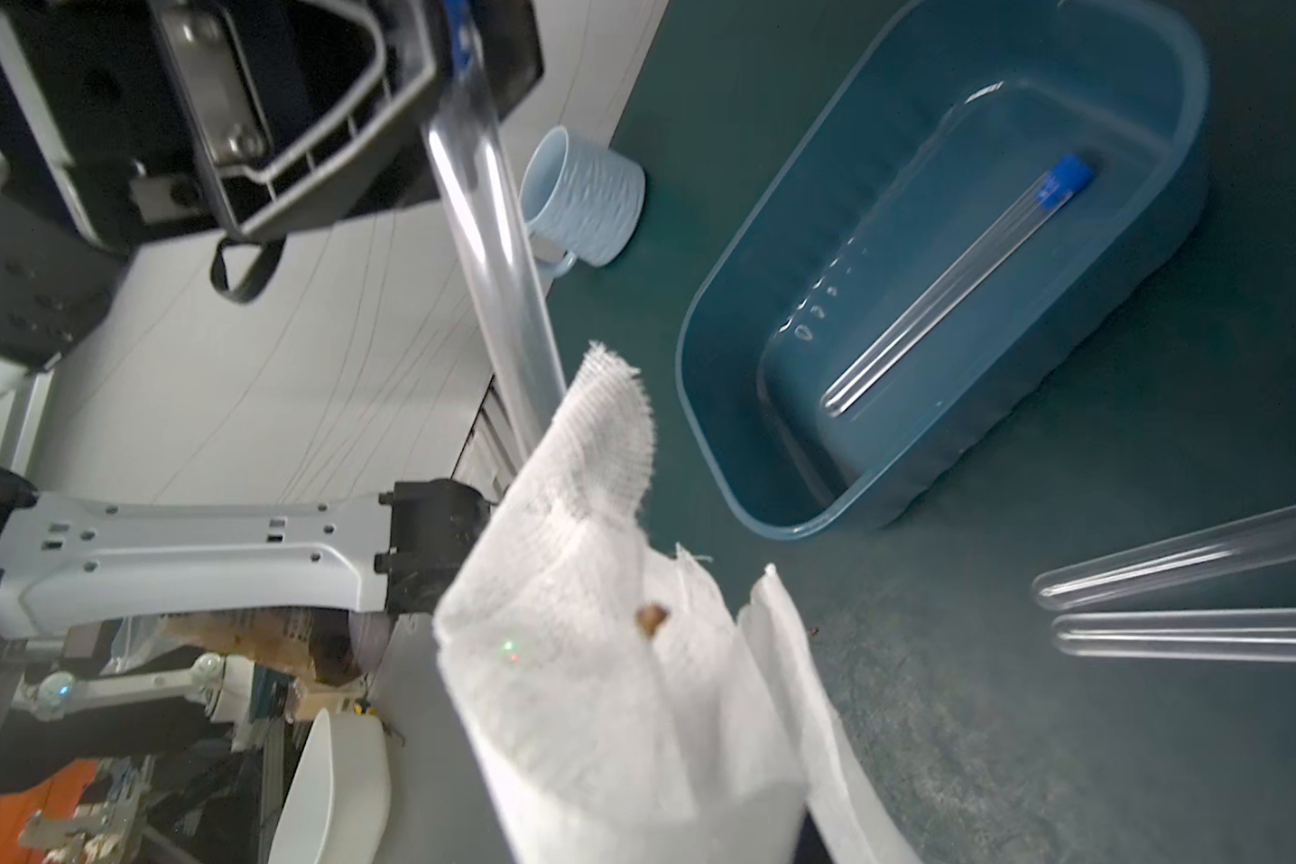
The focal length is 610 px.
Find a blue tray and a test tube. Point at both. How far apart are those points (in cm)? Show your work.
Blue tray: at (1022, 67), depth ≈ 30.0 cm
Test tube: at (1064, 180), depth ≈ 27.2 cm
Gap in the image plane ≈ 6.1 cm
Depth gap = 30.0 - 27.2 = 2.8 cm
Total distance = sqrt(gap in the image plane^2 + depth gap^2) = sqrt(6.1^2 + 2.8^2) = 6.7 cm
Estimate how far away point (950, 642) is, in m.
0.266
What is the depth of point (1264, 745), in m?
0.189
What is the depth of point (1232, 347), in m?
0.221
